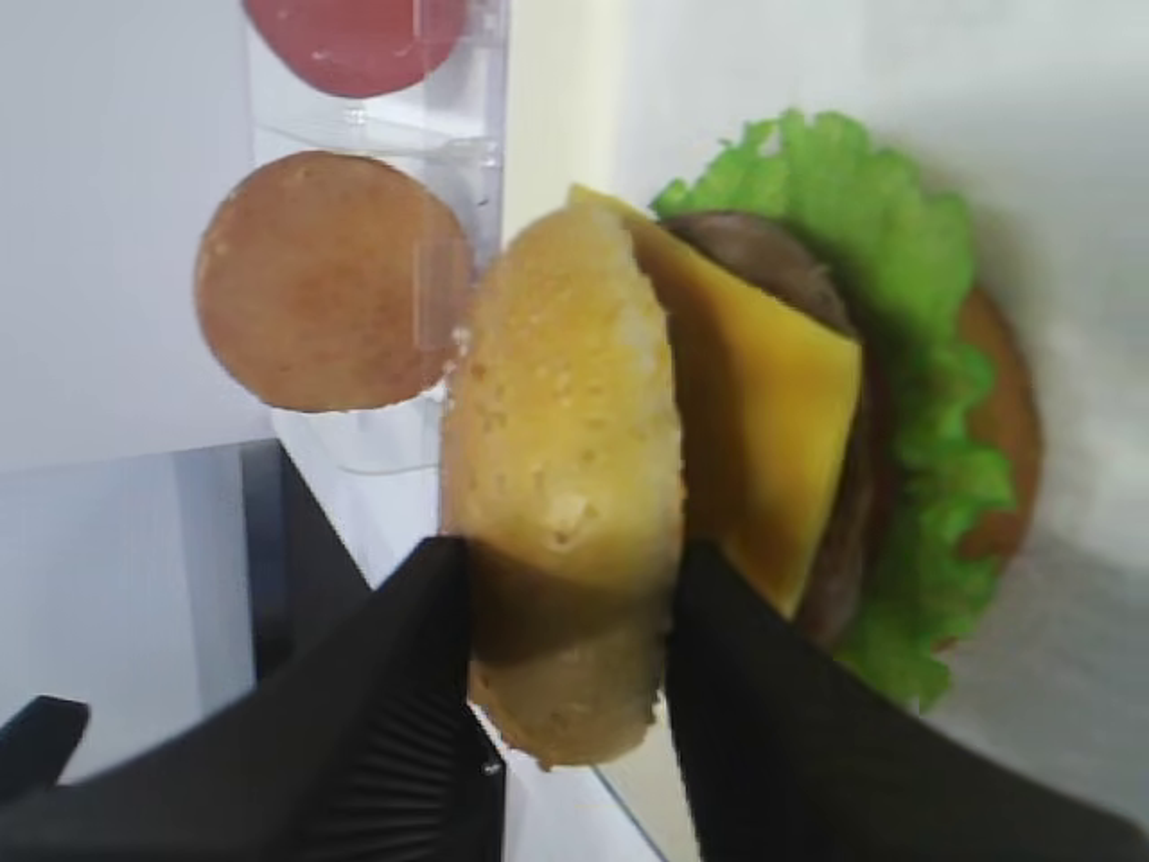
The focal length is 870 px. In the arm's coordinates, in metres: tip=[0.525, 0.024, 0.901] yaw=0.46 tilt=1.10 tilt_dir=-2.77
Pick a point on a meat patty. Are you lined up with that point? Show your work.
Meat patty: at (771, 270)
Going straight down, the gripper lands at: (576, 584)
Error right in the picture ≈ -0.010 m (measured in the arm's xy plane; from this camera angle, the point appears right of the landing spot)
Error up in the picture ≈ 0.040 m
Picture right, in the arm's axes = (cos(yaw), sin(yaw)) = (cos(0.46), sin(0.46)) = (0.896, 0.444)
Picture up, in the arm's axes = (-sin(yaw), cos(yaw)) = (-0.444, 0.896)
Move = error right × picture right + error up × picture up = -0.010 × (0.896, 0.444) + 0.040 × (-0.444, 0.896) = (-0.027, 0.031) m
Target = tip + move = (0.525, 0.024) + (-0.027, 0.031) = (0.498, 0.055) m
Length of the move = √((-0.027)² + 0.031²) = 0.041 m
Lined up (within 0.02 m)? 0.041 ≥ 0.02, so no
